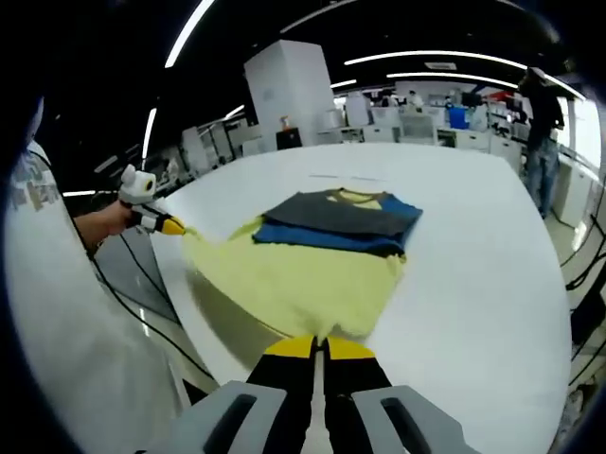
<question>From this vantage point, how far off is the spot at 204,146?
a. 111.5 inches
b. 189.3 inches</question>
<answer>b.</answer>
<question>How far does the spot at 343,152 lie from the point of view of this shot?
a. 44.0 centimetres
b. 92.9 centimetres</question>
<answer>b.</answer>
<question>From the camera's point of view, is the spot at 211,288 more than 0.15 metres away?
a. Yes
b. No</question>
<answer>a.</answer>
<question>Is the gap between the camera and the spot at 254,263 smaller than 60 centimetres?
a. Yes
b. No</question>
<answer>a.</answer>
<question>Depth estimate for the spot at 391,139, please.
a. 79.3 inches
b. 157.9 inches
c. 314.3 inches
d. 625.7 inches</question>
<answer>a.</answer>
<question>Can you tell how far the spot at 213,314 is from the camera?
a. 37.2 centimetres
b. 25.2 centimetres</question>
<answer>b.</answer>
